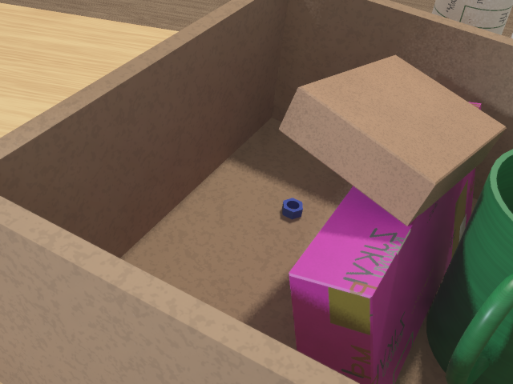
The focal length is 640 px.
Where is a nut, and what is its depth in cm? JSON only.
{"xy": [295, 209], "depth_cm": 42.1}
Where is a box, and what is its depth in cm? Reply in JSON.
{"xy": [373, 282], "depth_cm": 26.2}
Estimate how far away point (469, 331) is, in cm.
27.0
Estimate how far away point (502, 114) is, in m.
0.42
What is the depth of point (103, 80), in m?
0.31
